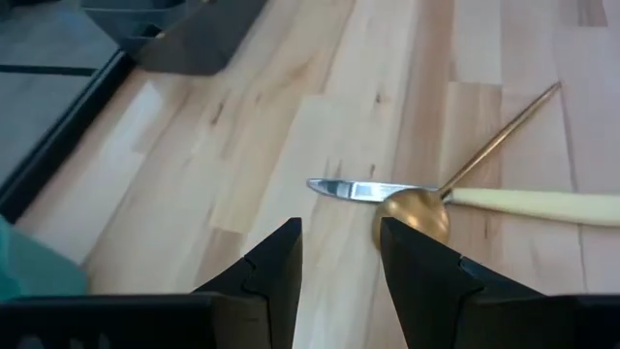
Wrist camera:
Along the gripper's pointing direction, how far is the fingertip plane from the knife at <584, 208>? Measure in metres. 0.084 metres
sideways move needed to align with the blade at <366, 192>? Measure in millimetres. 30 millimetres right
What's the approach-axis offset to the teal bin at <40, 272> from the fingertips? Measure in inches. 2.6 inches
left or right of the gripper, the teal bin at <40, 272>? left
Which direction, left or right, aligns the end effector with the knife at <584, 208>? right
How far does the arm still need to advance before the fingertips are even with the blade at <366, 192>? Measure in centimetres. 12.3 centimetres
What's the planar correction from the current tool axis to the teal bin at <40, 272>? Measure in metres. 0.182 metres left, 0.068 metres down
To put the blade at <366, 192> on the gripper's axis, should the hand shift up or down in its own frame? down
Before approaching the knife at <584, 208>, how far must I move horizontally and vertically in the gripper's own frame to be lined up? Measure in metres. 0.164 metres right, 0.031 metres down
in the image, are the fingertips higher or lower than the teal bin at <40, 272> higher
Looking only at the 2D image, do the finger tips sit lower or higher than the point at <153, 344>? higher
